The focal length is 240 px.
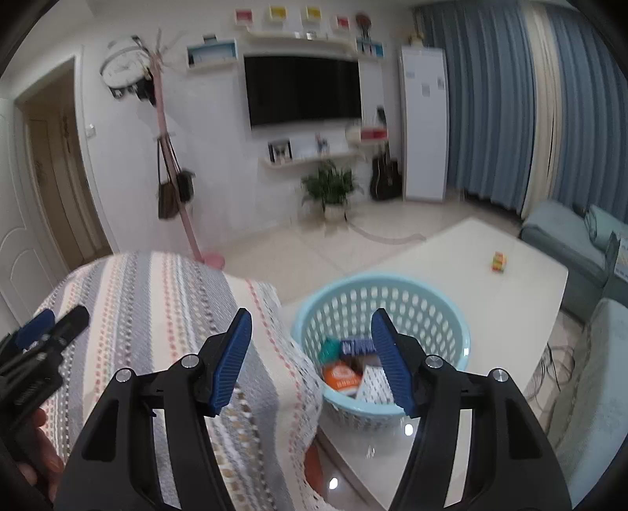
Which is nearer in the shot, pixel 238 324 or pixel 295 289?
pixel 238 324

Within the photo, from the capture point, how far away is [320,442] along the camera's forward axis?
15.29 inches

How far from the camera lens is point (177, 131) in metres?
1.356

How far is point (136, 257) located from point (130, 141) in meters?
1.498

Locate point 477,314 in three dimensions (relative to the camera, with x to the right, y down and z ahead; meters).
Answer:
(0.492, 0.179, 0.594)

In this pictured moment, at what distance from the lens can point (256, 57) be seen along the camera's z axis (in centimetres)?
131.3

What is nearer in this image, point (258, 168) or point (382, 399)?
point (382, 399)

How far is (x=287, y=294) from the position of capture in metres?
1.378

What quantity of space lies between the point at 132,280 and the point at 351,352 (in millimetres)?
402

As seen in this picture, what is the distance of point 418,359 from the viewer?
77 mm

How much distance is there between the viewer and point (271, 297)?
327 millimetres

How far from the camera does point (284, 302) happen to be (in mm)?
1330

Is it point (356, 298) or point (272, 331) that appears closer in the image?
point (272, 331)

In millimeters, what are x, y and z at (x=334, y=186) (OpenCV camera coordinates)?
(163, -553, 1890)

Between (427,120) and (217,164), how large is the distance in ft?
6.491

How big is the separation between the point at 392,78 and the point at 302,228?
1932 mm

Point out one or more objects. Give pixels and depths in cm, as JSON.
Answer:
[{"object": "trash", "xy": [345, 374], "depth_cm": 39.1}, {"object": "blue basket", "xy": [432, 299], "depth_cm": 37.2}, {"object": "small cube", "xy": [499, 261], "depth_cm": 73.9}, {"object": "white table", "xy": [510, 299], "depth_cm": 61.0}]

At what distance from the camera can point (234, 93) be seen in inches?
56.19
